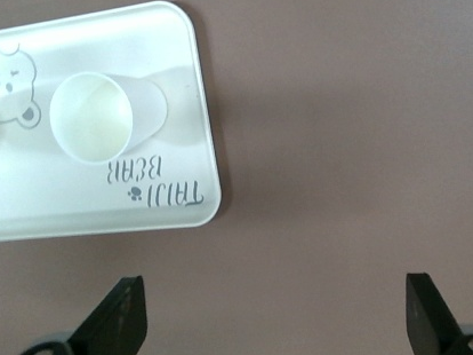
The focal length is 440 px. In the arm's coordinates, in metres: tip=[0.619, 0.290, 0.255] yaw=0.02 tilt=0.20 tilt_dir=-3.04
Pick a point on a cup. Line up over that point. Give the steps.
Cup: at (104, 115)
Where the gripper would land: (344, 147)
Error right in the image ≈ -0.228 m
Error up in the image ≈ 0.032 m
Image right, in the arm's axes = (cos(yaw), sin(yaw)) = (cos(0.02), sin(0.02)) = (1.000, 0.020)
Image up, in the arm's axes = (-sin(yaw), cos(yaw)) = (-0.020, 1.000)
Move = error right × image right + error up × image up = -0.228 × (1.000, 0.020) + 0.032 × (-0.020, 1.000) = (-0.229, 0.027) m
New position = tip + move = (0.619, 0.290) + (-0.229, 0.027) = (0.390, 0.317) m
Length of the move = √((-0.229)² + 0.027²) = 0.231 m
Lined up before moving (within 0.02 m)? 0.231 ≥ 0.02, so no
